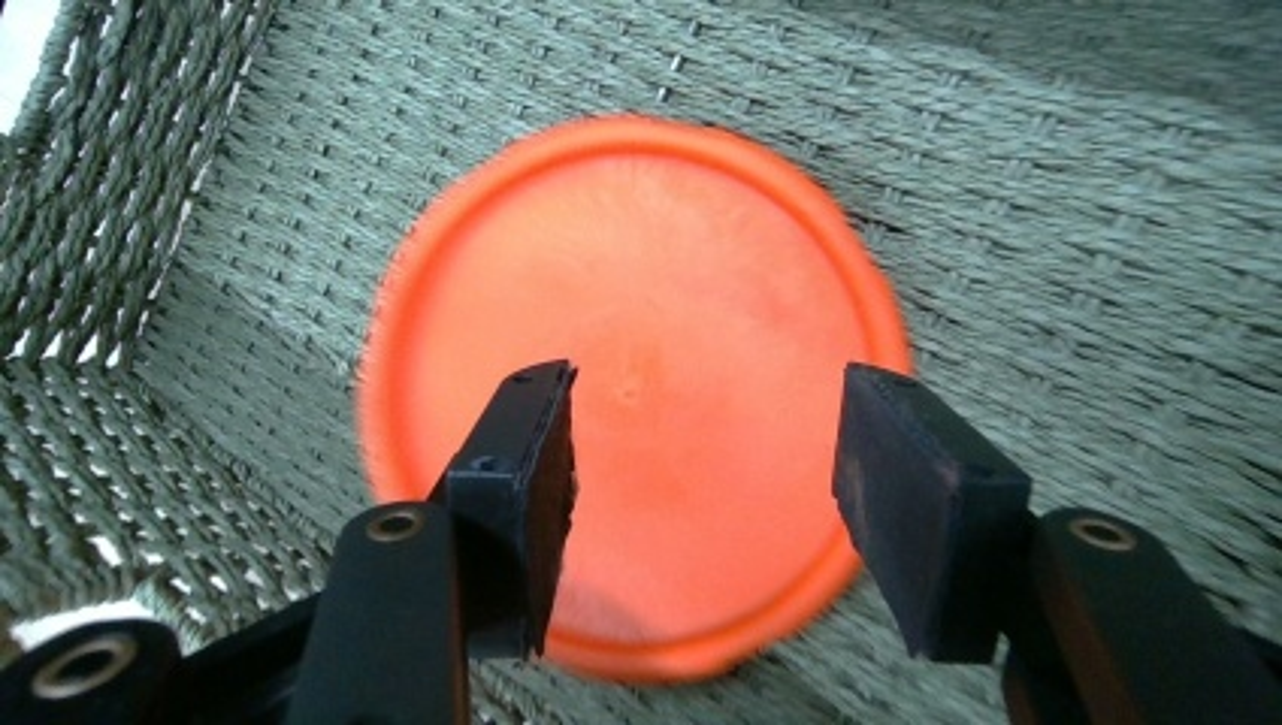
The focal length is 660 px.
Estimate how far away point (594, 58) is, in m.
0.21
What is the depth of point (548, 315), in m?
0.19
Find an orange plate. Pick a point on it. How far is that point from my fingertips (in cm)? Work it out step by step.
Where the fingertips would meet: pixel (692, 400), depth ≈ 11.2 cm
Orange plate: pixel (639, 249), depth ≈ 18.4 cm
Forward = object depth − fingertip depth = 18.4 − 11.2 = 7.2 cm
Right of the fingertips ≈ -0.9 cm
Down from the fingertips ≈ -3.8 cm
Straight-line distance = √(forward² + right² + down²) = √(7.2² + (-0.9)² + (-3.8)²) = 8.2 cm
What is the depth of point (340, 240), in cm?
25.1
